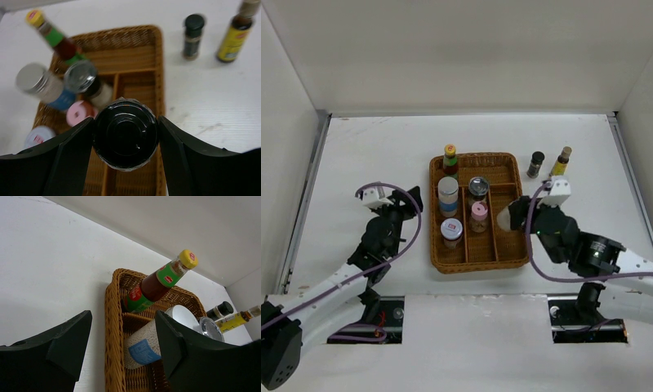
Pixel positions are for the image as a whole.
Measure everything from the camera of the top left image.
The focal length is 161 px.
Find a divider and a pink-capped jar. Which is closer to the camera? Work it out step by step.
Divider: pixel (115, 81), depth: about 35.1 cm
Pink-capped jar: pixel (79, 113), depth: about 27.8 cm
Compare the depths: 27.8 < 35.1
Closer to the camera: pink-capped jar
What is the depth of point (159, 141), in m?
0.14
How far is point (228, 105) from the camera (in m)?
0.33
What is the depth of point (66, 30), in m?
0.55
